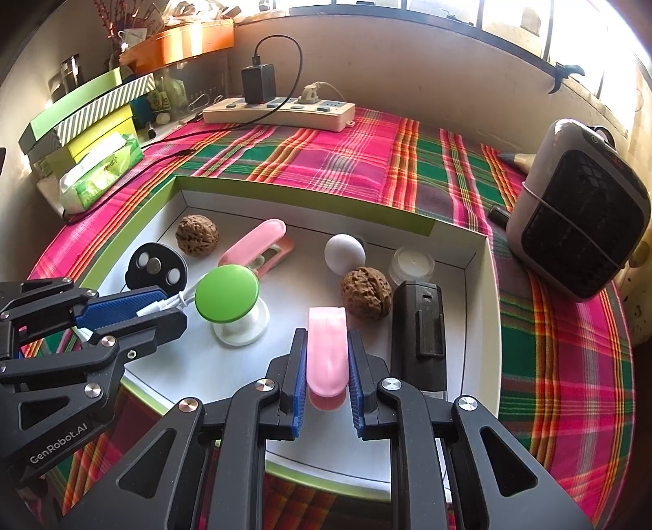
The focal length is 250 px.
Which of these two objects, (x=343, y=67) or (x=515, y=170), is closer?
(x=515, y=170)

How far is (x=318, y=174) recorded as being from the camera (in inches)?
8.98

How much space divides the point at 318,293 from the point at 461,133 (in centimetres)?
45.3

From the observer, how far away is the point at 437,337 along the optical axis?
4.35 inches

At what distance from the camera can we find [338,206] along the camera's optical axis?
6.19 inches

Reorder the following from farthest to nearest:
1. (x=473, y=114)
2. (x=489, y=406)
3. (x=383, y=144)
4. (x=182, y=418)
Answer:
(x=473, y=114), (x=383, y=144), (x=489, y=406), (x=182, y=418)

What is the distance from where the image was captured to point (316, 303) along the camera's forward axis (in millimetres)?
146

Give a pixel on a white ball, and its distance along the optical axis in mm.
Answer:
(344, 253), 142 mm

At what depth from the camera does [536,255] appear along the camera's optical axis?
147mm

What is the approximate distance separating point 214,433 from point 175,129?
0.500 m

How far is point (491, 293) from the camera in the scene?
11.3 cm

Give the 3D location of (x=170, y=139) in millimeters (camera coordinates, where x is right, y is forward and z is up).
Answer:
(-256, 318, 223)

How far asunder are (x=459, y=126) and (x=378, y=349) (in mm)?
464

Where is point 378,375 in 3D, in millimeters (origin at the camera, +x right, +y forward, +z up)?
(20, 86, -38)

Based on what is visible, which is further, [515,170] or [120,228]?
[515,170]

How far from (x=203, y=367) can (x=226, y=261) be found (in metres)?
0.062

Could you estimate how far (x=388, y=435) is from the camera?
6.7cm

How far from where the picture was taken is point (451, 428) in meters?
0.061

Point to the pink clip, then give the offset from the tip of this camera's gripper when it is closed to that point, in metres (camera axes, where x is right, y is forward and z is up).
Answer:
[326,351], offset (0.000, -0.026, 0.004)

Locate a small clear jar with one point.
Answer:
(412, 263)

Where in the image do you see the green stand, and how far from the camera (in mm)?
[228, 294], 112 mm
